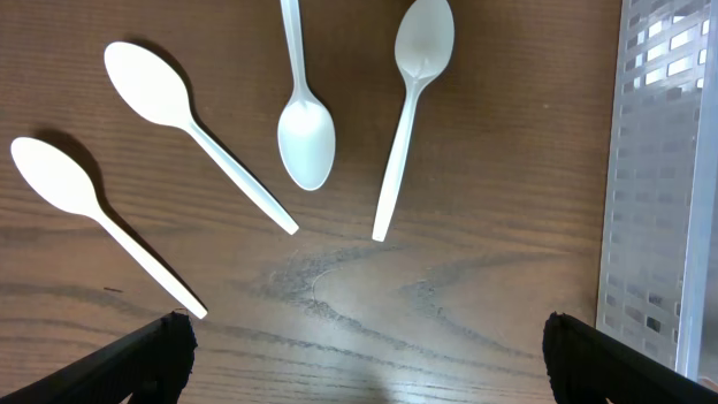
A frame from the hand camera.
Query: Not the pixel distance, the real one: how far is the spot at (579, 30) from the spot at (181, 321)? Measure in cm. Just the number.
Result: 28.0
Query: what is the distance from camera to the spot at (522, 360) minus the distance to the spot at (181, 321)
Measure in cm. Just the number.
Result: 16.5
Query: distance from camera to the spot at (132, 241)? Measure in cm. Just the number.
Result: 26.2
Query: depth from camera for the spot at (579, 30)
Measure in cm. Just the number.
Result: 24.2
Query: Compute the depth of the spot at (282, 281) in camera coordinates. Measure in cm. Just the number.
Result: 26.1
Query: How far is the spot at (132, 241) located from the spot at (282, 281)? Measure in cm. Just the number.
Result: 10.9
